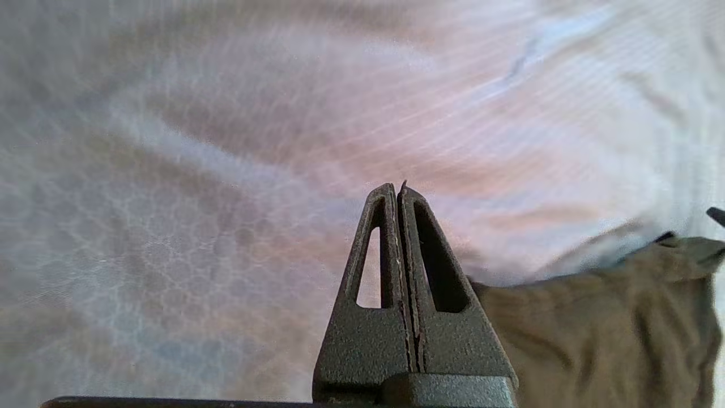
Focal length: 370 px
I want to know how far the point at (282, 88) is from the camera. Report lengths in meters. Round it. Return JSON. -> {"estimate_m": 0.14}
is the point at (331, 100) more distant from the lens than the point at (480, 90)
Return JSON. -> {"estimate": false}
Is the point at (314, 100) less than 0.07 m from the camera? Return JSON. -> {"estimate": false}
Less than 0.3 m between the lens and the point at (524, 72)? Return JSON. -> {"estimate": true}
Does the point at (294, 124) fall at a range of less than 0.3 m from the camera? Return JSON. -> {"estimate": true}
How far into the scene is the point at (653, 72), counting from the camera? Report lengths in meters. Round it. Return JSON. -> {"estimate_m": 0.34}
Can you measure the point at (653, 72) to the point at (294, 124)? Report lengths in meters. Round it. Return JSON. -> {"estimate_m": 0.38}
